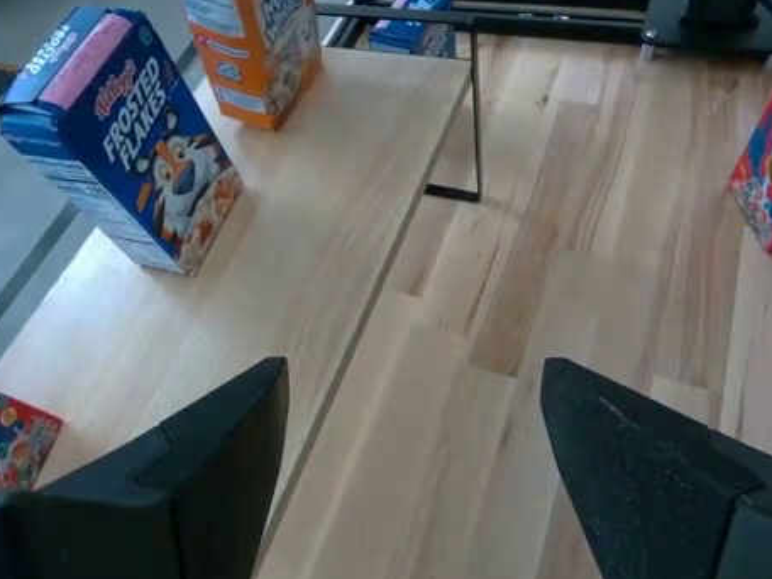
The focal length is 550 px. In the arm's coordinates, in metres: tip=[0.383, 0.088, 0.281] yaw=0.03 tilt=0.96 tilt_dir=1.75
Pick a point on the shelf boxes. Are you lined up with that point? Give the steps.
Shelf boxes: pixel (149, 141)
Where the gripper would land, going straight down: (487, 569)
Error right in the picture ≈ -0.131 m
Error up in the picture ≈ 0.161 m
Picture right, in the arm's axes = (cos(yaw), sin(yaw)) = (cos(0.03), sin(0.03)) = (1.000, 0.030)
Picture up, in the arm's axes = (-sin(yaw), cos(yaw)) = (-0.030, 1.000)
Move = error right × picture right + error up × picture up = -0.131 × (1.000, 0.030) + 0.161 × (-0.030, 1.000) = (-0.136, 0.157) m
New position = tip + move = (0.383, 0.088) + (-0.136, 0.157) = (0.247, 0.245) m
Length of the move = √((-0.136)² + 0.157²) = 0.208 m
Lined up (within 0.02 m)? 0.208 ≥ 0.02, so no
